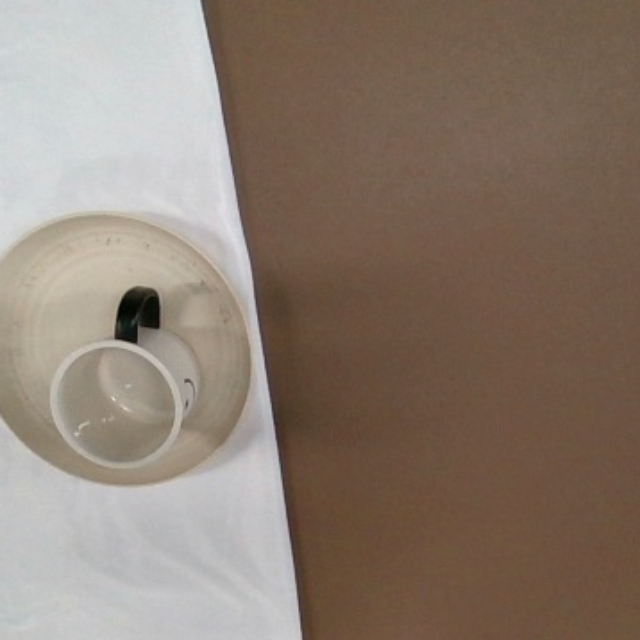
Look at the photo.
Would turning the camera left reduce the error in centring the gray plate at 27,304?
yes

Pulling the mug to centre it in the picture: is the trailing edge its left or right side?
left

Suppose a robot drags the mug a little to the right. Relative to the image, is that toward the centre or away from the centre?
toward the centre

